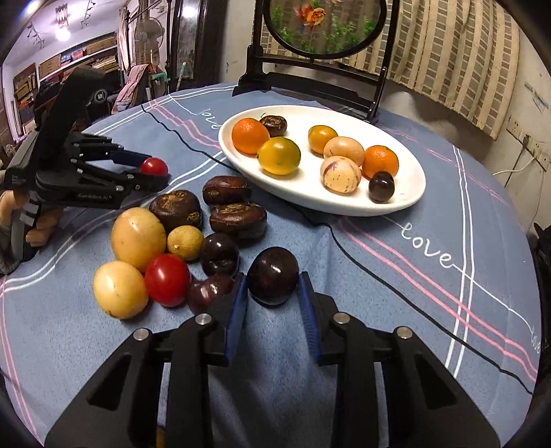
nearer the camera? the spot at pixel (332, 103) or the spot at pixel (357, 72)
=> Between the spot at pixel (332, 103) and the spot at pixel (357, 72), the one closer to the camera is the spot at pixel (332, 103).
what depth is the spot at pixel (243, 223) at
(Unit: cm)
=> The spot at pixel (243, 223) appears at a camera distance of 14 cm.
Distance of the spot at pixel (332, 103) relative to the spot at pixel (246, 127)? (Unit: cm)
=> The distance of the spot at pixel (246, 127) from the spot at pixel (332, 103) is about 38 cm.
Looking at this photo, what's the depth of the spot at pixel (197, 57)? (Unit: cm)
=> The spot at pixel (197, 57) is at a depth of 112 cm.
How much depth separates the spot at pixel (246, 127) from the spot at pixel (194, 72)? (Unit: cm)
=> The range offset of the spot at pixel (194, 72) beyond the spot at pixel (246, 127) is 101 cm.
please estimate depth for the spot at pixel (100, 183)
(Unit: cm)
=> Relative to the camera, the spot at pixel (100, 183) sits at a depth of 12 cm.
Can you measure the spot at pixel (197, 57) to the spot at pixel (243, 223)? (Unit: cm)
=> distance from the spot at pixel (197, 57) to the spot at pixel (243, 223) is roughly 166 cm
